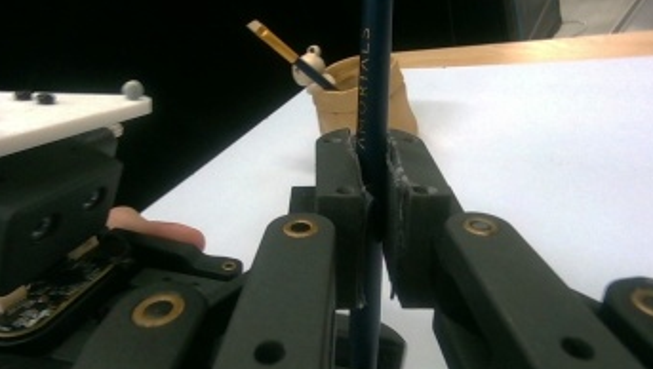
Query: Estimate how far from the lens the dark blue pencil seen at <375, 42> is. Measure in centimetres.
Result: The dark blue pencil seen at <375, 42> lies at roughly 9.6 centimetres from the camera.
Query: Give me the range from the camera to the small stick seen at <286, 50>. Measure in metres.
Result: The small stick seen at <286, 50> sits 0.307 metres from the camera.
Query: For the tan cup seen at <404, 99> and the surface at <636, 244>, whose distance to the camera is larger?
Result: Between the tan cup seen at <404, 99> and the surface at <636, 244>, the object deeper in the scene is the tan cup seen at <404, 99>.
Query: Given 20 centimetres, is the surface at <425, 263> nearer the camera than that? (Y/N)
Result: Y
